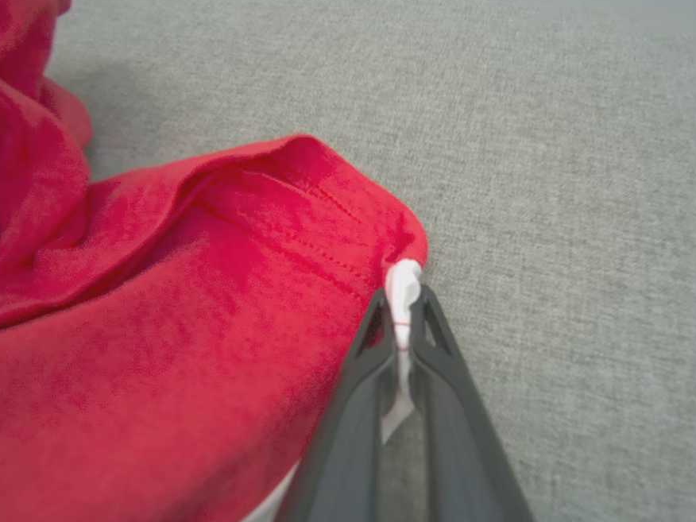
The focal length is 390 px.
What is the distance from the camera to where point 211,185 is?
11.7 cm

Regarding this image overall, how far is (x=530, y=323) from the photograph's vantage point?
10.0cm

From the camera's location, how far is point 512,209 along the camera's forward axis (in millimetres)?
118

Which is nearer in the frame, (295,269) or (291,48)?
(295,269)

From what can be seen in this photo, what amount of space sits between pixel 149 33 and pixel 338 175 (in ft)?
0.44

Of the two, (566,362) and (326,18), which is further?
(326,18)

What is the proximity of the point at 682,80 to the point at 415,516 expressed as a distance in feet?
0.62

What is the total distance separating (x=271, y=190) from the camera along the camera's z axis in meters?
0.12

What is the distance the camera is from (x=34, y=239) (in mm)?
107

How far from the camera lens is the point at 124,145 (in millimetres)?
147

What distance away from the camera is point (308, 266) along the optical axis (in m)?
0.11

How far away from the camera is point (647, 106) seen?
139mm

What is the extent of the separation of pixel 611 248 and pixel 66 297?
148mm

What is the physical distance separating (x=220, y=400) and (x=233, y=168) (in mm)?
64

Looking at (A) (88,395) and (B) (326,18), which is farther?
(B) (326,18)

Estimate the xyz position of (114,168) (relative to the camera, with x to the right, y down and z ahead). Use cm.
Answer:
(-7.9, -3.1, 14.1)

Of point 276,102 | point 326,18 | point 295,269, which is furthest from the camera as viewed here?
point 326,18

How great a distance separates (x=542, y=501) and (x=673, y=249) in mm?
82

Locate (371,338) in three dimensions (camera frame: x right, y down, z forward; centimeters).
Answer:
(0.5, 1.7, 8.6)

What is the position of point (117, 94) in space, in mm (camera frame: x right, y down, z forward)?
(-90, -65, 163)

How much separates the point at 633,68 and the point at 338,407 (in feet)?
0.59

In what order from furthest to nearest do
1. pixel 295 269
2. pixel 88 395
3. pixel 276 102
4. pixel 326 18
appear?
pixel 326 18 → pixel 276 102 → pixel 295 269 → pixel 88 395

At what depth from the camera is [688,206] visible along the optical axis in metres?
0.11
